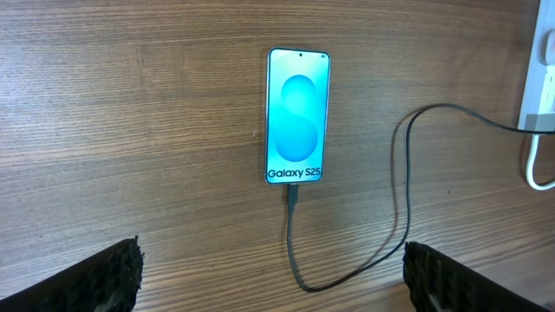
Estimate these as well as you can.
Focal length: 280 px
> What planar nudge makes the fingers point straight at the phone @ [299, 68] (millimetres)?
Move the gripper 23 mm right and 26 mm up.
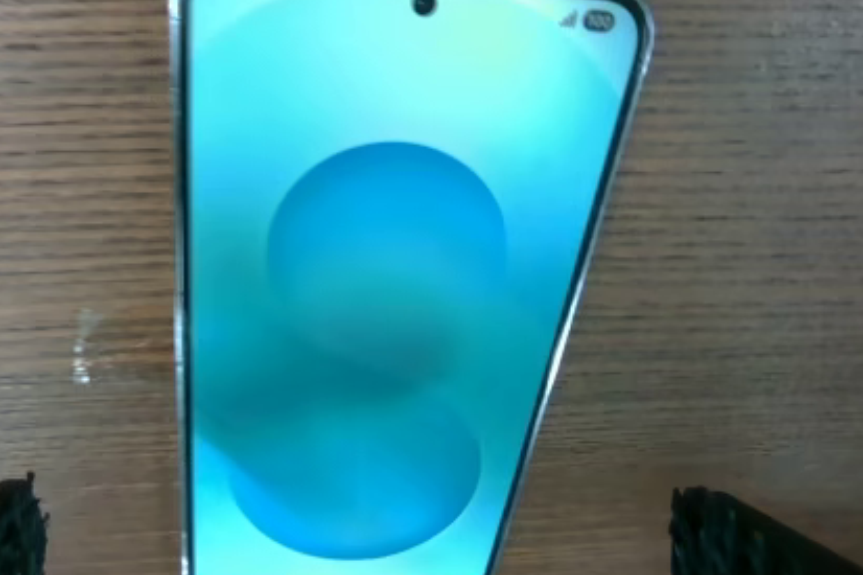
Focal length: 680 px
> What planar nudge makes the fingers point straight at the phone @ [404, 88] (millimetres)?
Move the gripper 6 mm right and 53 mm up.
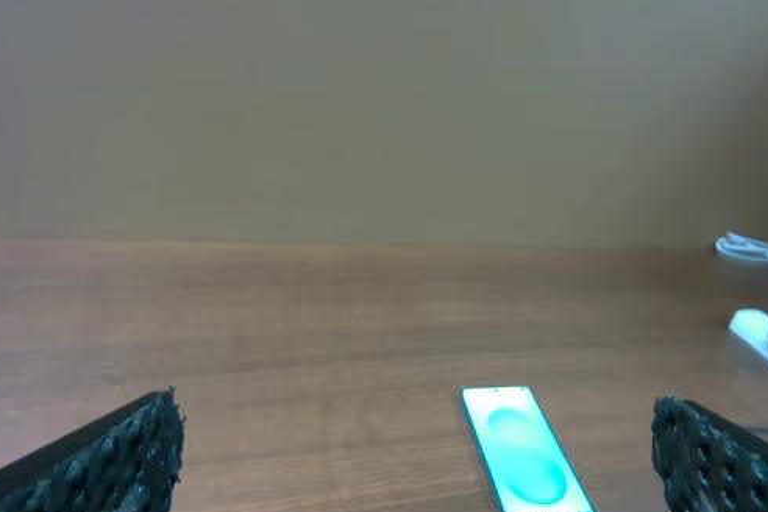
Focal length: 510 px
> What planar nudge makes the fingers point straight at the phone (millimetres)?
Move the gripper 80 mm right and 258 mm down.
